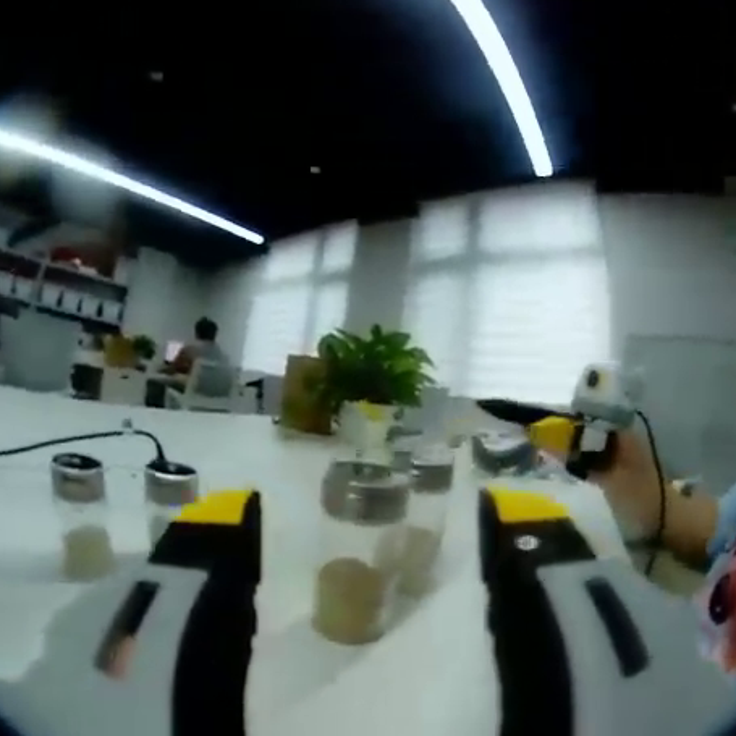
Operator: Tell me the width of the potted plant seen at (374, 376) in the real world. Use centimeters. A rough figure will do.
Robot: About 35 centimeters.
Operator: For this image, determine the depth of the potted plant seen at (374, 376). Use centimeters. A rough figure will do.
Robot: It's roughly 100 centimeters from the lens.
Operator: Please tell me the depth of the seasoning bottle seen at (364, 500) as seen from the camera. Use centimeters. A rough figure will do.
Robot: It's 17 centimeters away.
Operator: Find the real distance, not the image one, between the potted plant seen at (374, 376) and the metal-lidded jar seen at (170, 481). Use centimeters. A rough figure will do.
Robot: Close to 82 centimeters.
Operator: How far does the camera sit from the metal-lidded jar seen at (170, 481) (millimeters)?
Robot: About 199 millimeters from the camera.
